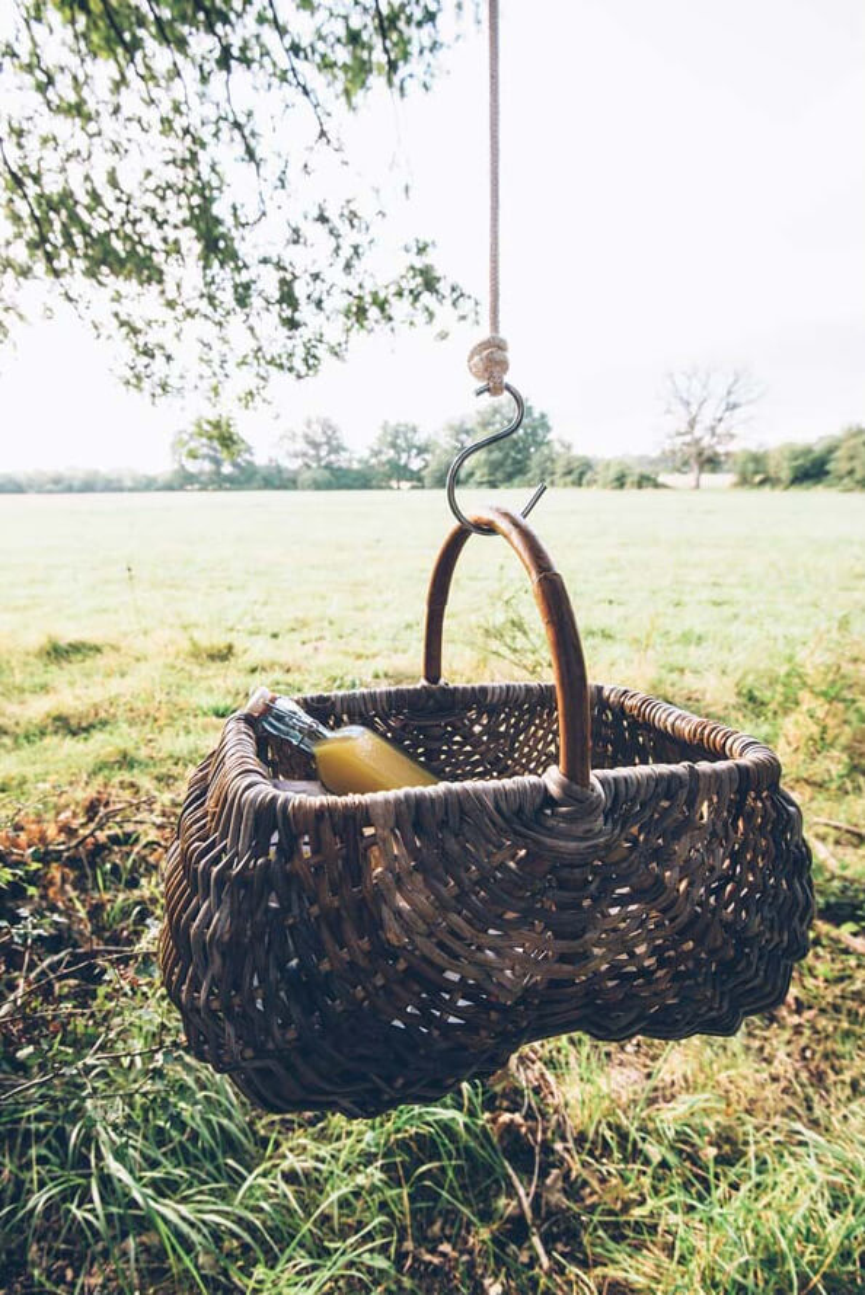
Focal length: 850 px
Actual length of the metal hook, please.
[A] 0.014 m
[B] 0.057 m
[C] 0.116 m
[D] 0.028 m
Answer: C
Would a ruler show the wicker basket as wider than 0.2 m?
[A] Yes
[B] No
Answer: A
Not the length, the width: how wide is the metal hook?
[A] 0.045 m
[B] 0.070 m
Answer: B
Seen from the camera, which is farther off, the wicker basket or the metal hook?
[A] the wicker basket
[B] the metal hook
Answer: B
Depth to the basket handle, please.
[A] 0.872 m
[B] 0.534 m
[C] 1.423 m
[D] 2.323 m
Answer: B
